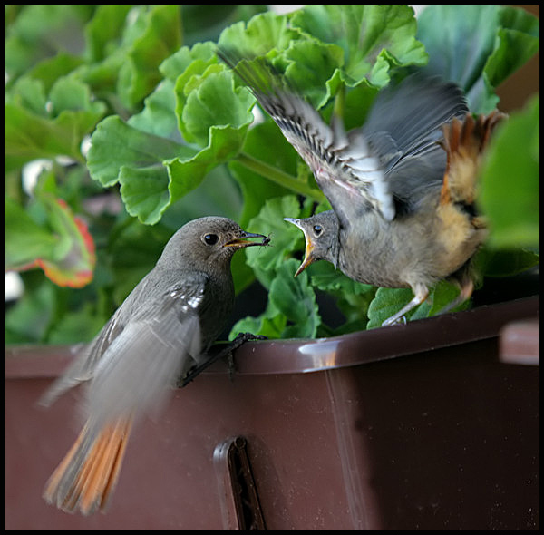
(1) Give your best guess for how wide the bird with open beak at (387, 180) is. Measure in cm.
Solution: 13.2 cm
